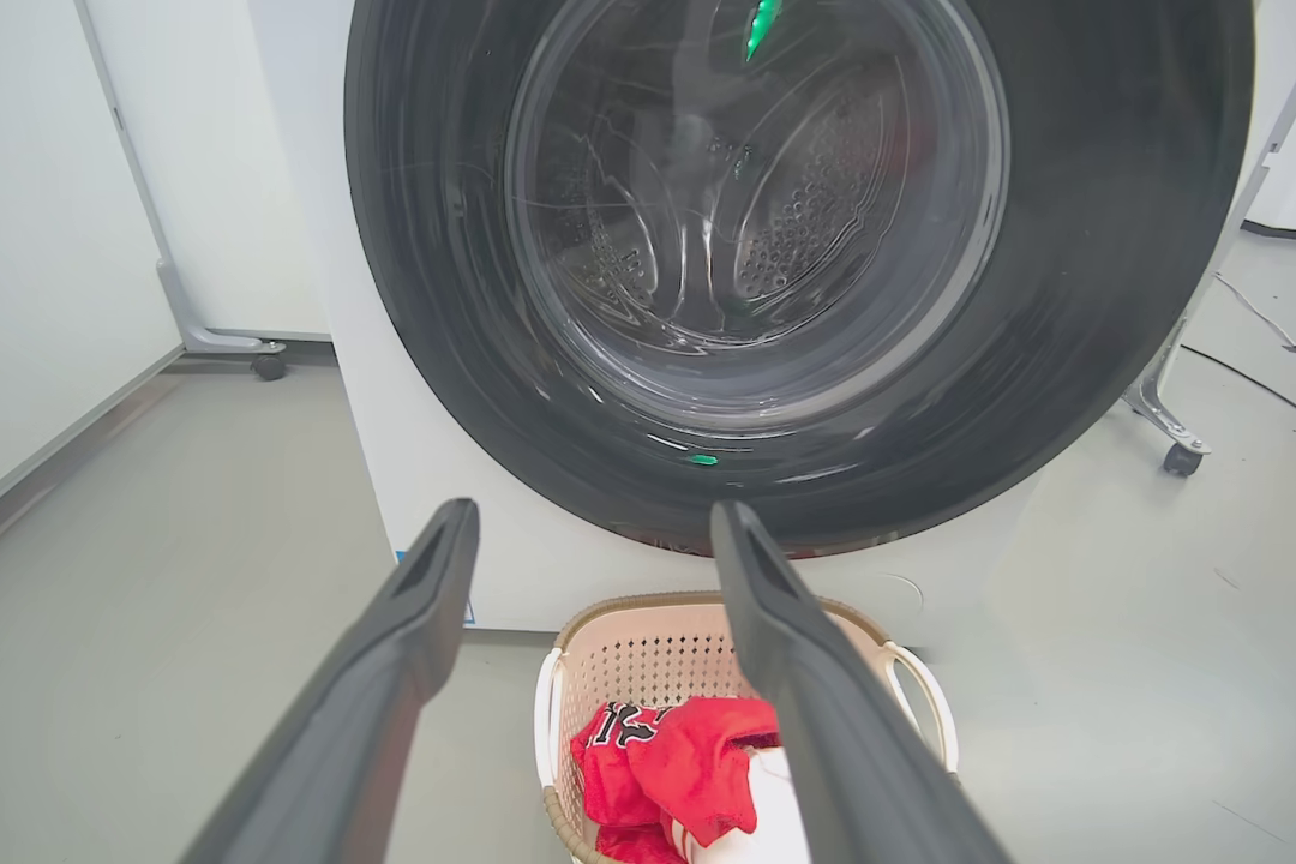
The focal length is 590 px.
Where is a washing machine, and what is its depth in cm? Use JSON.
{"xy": [763, 250], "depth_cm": 43.2}
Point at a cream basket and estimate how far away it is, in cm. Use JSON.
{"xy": [646, 646], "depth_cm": 52.3}
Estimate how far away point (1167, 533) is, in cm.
79.9
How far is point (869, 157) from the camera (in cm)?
38.0
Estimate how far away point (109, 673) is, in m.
0.580
